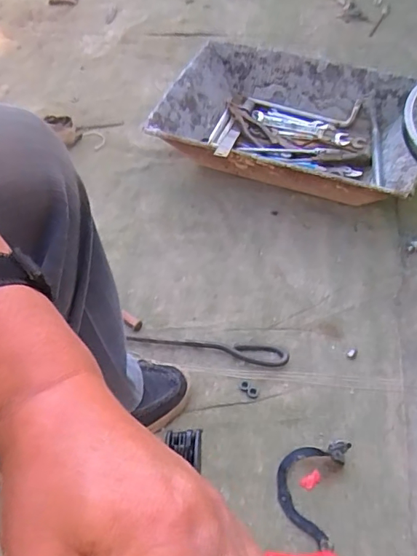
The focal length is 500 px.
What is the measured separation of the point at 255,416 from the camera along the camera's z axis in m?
0.693

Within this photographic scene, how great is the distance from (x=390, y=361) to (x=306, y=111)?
0.529 meters

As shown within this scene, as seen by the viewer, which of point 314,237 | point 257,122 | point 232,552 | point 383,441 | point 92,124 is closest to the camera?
point 232,552

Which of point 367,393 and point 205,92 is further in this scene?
point 205,92

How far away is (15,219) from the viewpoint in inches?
13.27

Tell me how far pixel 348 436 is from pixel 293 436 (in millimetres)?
71

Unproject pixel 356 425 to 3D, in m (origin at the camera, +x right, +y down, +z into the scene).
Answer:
(0.197, 0.195, 0.662)

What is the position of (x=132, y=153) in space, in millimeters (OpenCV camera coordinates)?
(-158, -261, 1035)

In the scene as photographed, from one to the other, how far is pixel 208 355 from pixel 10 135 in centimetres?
48.6

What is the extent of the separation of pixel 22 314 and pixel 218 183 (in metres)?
0.757

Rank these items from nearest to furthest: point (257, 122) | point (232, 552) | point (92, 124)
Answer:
point (232, 552) → point (257, 122) → point (92, 124)

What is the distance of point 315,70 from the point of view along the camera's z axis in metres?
0.936

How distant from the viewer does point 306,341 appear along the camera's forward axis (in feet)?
2.466

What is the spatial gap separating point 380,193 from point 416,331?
0.729 ft

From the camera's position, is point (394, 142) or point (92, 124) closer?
point (394, 142)

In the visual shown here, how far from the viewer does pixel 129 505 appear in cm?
18.1

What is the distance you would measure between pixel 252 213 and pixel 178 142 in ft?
0.622

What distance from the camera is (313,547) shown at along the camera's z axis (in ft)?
1.947

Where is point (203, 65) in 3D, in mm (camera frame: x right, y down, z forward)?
(-11, -438, 1011)

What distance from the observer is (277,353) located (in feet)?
2.435

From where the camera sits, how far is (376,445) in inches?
25.46

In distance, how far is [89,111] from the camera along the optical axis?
114.6cm

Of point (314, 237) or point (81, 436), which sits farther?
point (314, 237)
